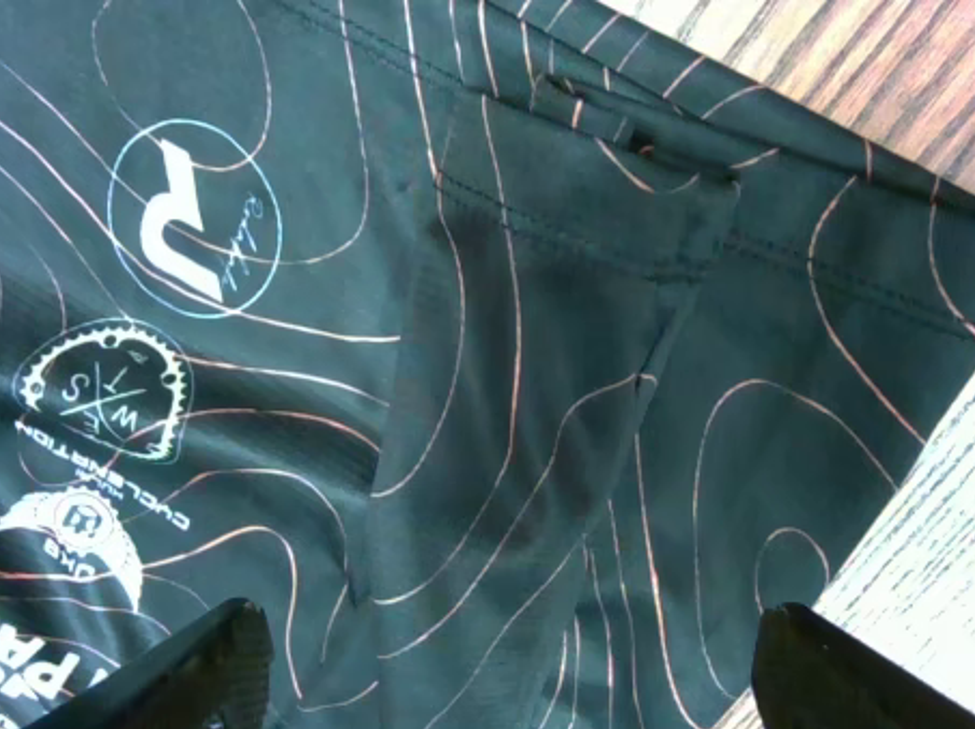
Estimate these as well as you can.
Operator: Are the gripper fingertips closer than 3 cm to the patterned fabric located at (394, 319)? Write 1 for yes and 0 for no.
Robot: 0
